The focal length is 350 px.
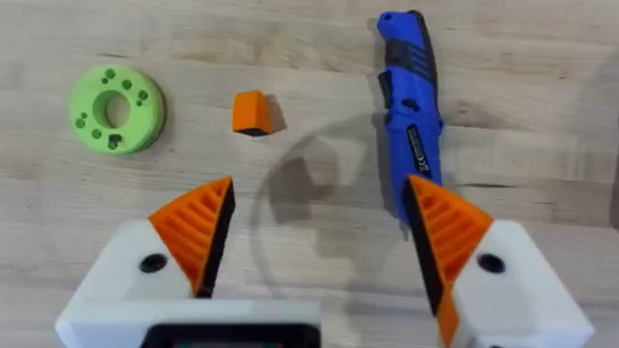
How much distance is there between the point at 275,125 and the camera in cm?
36.6

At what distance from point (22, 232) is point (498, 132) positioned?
510 mm

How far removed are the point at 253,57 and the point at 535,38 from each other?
28.7 centimetres

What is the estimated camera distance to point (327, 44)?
362mm

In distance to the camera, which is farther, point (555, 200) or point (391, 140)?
point (555, 200)

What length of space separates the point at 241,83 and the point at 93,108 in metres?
0.15

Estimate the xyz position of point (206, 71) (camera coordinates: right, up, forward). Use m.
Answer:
(-0.111, 0.101, 0.365)

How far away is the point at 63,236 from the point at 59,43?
0.20m

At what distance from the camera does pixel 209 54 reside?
365 mm

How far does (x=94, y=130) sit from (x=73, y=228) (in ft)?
0.37

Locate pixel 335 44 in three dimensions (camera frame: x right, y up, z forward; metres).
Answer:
(0.022, 0.127, 0.362)

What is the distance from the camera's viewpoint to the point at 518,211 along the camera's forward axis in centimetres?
36.6

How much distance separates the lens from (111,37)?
1.200 feet

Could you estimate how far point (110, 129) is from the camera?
0.35 meters

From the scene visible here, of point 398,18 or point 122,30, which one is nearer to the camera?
point 398,18

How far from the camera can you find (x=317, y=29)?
0.36m

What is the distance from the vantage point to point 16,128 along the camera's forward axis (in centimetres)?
37.1

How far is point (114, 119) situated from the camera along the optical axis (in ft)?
1.20

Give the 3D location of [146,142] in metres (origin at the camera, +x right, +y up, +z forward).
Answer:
(-0.169, 0.026, 0.357)

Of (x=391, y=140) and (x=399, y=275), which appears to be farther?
(x=399, y=275)

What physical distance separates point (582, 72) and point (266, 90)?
0.32 metres
